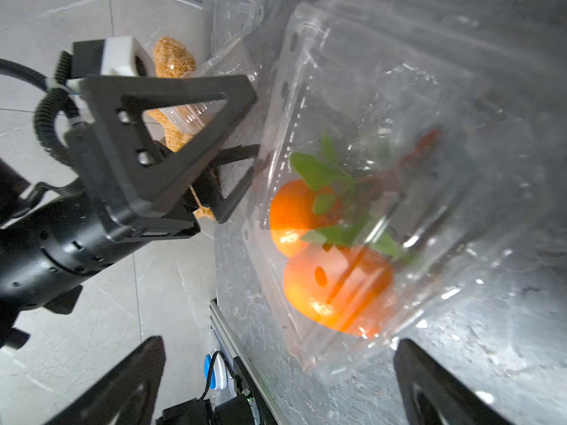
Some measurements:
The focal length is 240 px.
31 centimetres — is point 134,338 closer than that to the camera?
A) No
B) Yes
A)
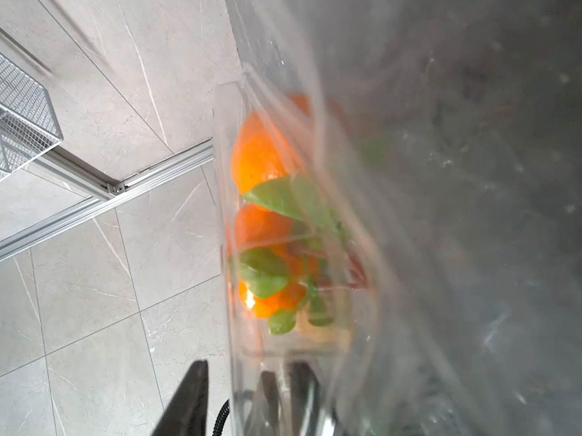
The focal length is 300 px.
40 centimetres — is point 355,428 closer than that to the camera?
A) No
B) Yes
B)
